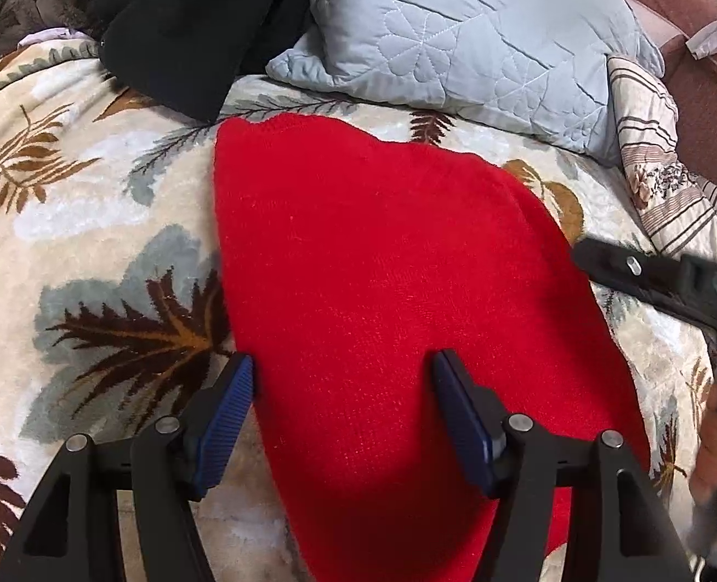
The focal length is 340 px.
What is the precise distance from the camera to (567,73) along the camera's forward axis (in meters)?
0.300

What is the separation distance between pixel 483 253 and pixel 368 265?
0.203ft

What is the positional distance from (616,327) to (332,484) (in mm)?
279

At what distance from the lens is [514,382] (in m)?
0.128

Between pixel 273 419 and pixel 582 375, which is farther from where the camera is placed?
pixel 582 375

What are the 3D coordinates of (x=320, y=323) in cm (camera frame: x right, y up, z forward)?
(-1.3, -1.1, 11.8)

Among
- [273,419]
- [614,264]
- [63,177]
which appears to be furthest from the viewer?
[63,177]

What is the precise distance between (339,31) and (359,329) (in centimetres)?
27.6

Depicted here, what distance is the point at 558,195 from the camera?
30.6cm

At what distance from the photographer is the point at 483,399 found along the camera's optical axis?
0.290 ft

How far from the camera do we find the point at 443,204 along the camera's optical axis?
0.170 m

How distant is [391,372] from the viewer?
0.112 m

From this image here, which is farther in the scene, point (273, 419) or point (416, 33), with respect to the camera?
point (416, 33)

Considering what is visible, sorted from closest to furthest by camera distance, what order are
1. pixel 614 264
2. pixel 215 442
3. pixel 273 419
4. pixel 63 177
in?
pixel 215 442 → pixel 273 419 → pixel 614 264 → pixel 63 177

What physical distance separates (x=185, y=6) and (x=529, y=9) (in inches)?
14.45

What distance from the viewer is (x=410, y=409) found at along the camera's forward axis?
106mm

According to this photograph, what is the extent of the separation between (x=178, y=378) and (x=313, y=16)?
350 mm

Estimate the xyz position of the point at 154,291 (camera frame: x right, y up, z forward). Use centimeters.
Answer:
(-10.9, -0.1, 15.8)

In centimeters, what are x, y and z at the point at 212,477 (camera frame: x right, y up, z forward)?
(-3.5, -4.7, 6.8)

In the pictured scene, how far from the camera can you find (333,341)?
0.376 feet

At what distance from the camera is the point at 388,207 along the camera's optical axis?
0.157 meters

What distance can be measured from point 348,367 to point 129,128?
0.893 feet

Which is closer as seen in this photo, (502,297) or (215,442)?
(215,442)
